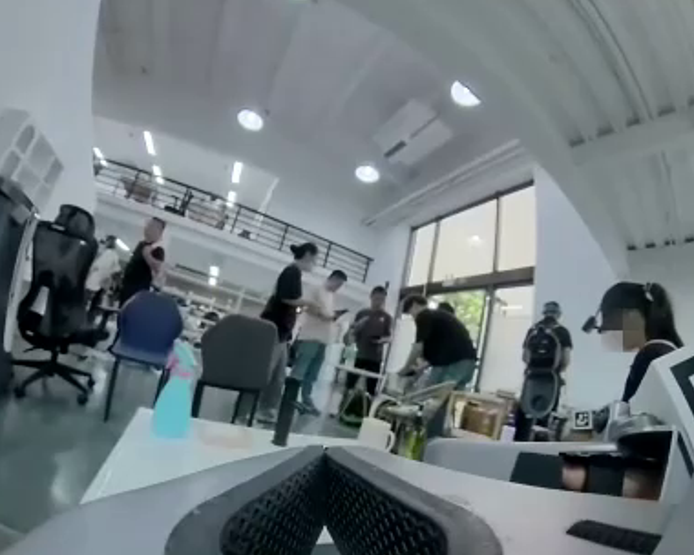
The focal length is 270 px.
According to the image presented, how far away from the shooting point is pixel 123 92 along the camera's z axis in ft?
14.784

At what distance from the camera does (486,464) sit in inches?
4.46

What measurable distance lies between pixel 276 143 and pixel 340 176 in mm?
1747

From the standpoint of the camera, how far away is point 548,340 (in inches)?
86.53

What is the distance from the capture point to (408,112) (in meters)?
4.471

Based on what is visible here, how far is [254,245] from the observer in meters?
5.775

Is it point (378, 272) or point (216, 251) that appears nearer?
point (216, 251)

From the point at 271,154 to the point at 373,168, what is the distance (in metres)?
2.523

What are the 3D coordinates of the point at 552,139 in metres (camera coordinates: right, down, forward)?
(1.367, -0.941, 1.575)

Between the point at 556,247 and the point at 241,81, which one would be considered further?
the point at 241,81

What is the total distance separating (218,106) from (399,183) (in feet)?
14.668

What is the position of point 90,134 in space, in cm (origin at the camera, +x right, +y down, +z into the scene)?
(-299.0, -185.5, 237.3)

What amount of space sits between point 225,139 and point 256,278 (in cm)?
344.4

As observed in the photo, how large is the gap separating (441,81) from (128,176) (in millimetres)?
6742

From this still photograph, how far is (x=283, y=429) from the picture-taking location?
0.598 m

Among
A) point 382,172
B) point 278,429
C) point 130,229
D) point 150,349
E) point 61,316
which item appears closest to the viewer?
point 278,429

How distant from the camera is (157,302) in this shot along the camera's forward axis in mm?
1643

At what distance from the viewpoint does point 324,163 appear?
661.3cm

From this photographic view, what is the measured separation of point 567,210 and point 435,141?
256.4cm

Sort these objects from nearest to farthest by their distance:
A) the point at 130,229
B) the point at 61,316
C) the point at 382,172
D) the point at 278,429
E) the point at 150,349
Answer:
the point at 278,429 → the point at 61,316 → the point at 150,349 → the point at 130,229 → the point at 382,172

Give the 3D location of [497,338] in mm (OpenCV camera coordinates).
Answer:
(2394, 914, 4069)

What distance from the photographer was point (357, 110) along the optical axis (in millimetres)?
5136

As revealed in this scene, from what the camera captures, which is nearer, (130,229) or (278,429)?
(278,429)
